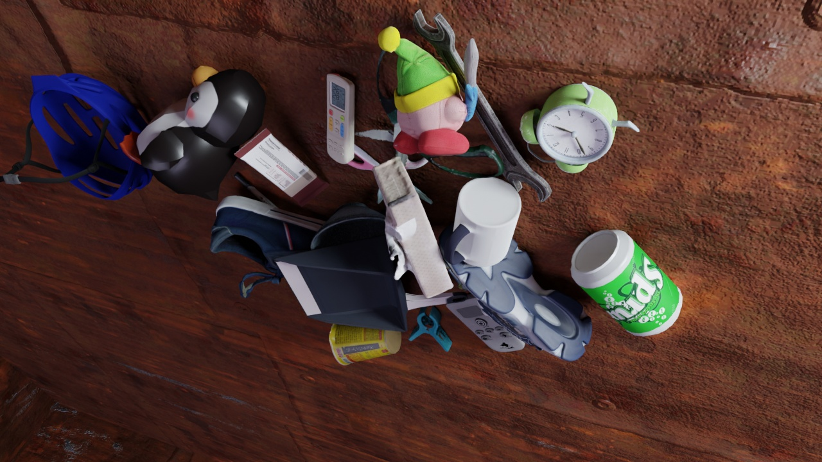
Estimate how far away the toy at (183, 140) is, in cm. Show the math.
Opposite edges: (249, 72), (162, 184)
Physical size across the line of sight ≈ 18.8 cm
Size in the image = √((249 - 162)² + (184 - 72)²) = 142 px
Focal length ≈ 590 px
Depth = focal length · physical size / size in the image = 590 · 18.8 / 142 = 78.1 cm
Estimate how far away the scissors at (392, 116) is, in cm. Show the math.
Opposite edges: (377, 65), (500, 176)
Physical size across the line of sight ≈ 20.1 cm
Size in the image = √((500 - 377)² + (176 - 65)²) = 166 px
Depth = focal length · physical size / size in the image = 590 · 20.1 / 166 = 71.4 cm
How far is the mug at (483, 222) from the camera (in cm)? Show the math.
Opposite edges: (486, 177), (486, 267)
Physical size across the line of sight ≈ 11.6 cm
Size in the image = 267 - 177 = 90 px
Depth = focal length · physical size / size in the image = 590 · 11.6 / 90 = 76.0 cm
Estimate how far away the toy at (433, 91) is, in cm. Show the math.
Opposite edges: (396, 28), (397, 151)
Physical size across the line of sight ≈ 13.1 cm
Size in the image = √((397 - 396)² + (151 - 28)²) = 123 px
Depth = focal length · physical size / size in the image = 590 · 13.1 / 123 = 62.8 cm
